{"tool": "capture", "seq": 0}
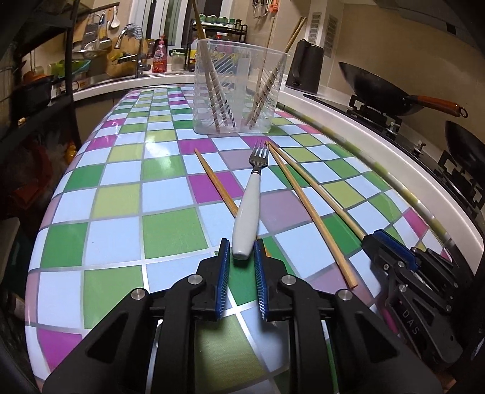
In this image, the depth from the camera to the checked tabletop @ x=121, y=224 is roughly 13 centimeters.
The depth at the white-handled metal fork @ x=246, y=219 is 14 centimeters.
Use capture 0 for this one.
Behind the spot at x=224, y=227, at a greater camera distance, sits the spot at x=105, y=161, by 4 centimeters.
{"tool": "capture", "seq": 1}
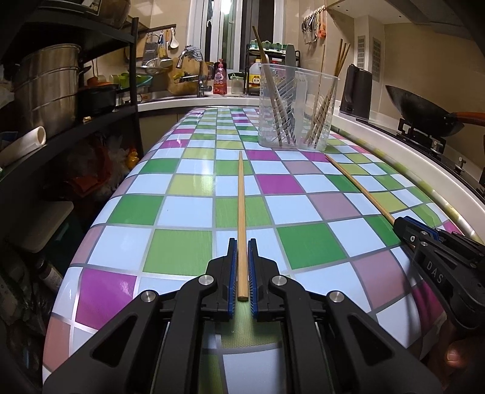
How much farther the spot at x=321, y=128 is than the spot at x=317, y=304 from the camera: 26 centimeters.
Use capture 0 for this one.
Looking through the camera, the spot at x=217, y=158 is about 23 centimeters away.
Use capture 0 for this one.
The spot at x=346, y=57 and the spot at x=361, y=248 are 117 centimeters apart.
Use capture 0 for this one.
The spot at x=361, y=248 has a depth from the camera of 15 centimeters.
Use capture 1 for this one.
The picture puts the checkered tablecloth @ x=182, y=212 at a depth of 16 centimeters.
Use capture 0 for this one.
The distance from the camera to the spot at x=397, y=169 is 24 centimeters.
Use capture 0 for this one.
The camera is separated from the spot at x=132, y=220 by 14 centimeters.
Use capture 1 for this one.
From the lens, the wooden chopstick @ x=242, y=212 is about 17 centimeters away.
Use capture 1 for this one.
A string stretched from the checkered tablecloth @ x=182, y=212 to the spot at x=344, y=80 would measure 125 centimeters.
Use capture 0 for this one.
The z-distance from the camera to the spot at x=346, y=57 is 74 centimeters.
